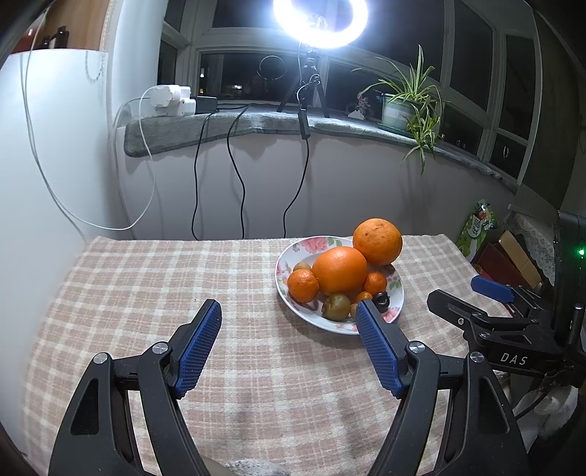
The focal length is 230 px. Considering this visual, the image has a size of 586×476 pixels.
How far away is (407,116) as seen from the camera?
1.613ft

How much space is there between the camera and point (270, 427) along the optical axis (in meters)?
0.156

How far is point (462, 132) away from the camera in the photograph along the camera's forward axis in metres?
1.211

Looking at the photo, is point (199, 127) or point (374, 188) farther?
point (374, 188)

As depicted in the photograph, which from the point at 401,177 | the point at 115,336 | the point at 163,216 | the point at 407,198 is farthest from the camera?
the point at 407,198

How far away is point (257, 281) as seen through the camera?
12.20 inches

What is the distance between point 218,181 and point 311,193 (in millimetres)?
230

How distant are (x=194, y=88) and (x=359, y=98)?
0.877 m

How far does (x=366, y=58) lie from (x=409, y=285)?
4.093 feet

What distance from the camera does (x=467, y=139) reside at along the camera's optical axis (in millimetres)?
1247

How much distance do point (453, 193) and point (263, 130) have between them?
663 millimetres

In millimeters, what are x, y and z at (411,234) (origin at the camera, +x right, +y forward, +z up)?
(425, 698, 33)

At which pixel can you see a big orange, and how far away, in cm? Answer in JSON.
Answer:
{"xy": [377, 242], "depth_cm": 27.8}

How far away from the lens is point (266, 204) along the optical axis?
55.2 centimetres

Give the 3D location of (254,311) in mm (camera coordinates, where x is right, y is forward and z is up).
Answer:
(-42, 270, -84)

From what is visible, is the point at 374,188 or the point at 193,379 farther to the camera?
the point at 374,188

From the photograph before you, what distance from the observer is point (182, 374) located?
6.3 cm

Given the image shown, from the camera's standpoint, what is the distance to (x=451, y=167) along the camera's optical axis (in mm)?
556

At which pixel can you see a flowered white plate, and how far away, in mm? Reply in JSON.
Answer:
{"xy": [293, 253], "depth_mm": 322}
